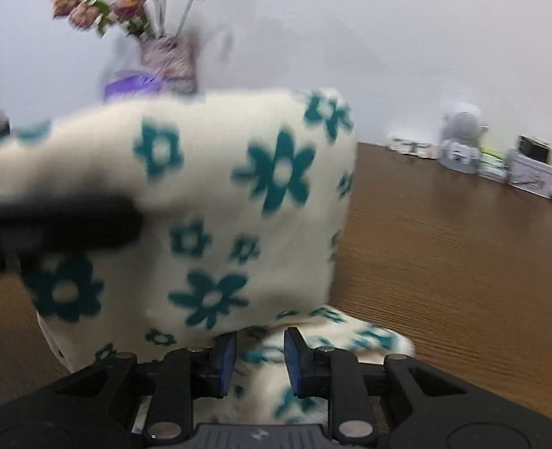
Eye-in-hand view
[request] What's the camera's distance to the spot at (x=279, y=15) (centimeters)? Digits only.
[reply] 63.0
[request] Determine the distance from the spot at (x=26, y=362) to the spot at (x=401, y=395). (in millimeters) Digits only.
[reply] 225
